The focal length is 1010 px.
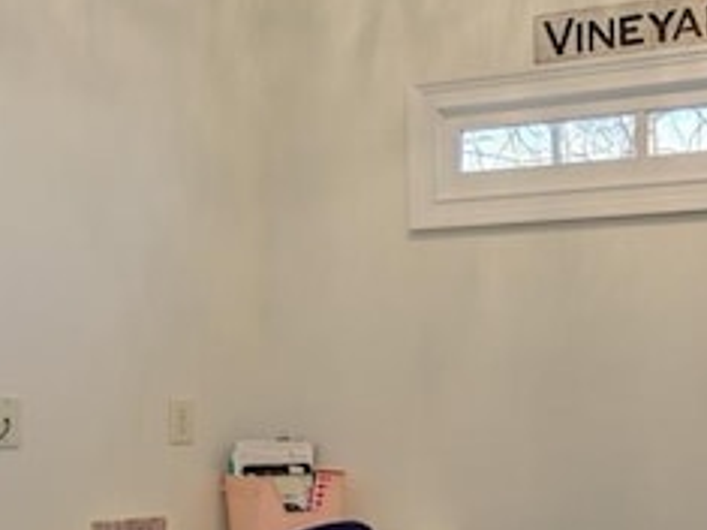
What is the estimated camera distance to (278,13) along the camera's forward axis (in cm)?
326

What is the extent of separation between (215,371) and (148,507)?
436 millimetres

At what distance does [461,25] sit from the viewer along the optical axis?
9.65 ft

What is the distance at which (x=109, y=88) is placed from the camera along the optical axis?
2734mm

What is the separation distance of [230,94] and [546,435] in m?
1.33

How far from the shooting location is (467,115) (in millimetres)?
2884

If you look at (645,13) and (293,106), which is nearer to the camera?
(645,13)

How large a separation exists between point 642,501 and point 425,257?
917mm

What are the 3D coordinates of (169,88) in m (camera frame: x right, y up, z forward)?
(-0.45, 0.44, 2.92)

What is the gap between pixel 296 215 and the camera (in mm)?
3137

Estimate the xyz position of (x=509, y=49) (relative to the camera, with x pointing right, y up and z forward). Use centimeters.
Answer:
(44, 59, 285)

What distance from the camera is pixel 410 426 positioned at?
2838 mm

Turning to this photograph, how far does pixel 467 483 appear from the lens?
8.95 feet

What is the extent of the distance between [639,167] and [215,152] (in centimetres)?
119

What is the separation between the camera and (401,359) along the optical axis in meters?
2.88

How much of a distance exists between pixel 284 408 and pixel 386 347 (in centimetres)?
38

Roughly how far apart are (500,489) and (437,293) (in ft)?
1.89

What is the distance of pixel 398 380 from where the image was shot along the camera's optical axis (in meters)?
2.88

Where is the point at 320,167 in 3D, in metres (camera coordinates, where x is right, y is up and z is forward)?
(-0.08, 0.28, 3.12)

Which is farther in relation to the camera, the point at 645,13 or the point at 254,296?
the point at 254,296
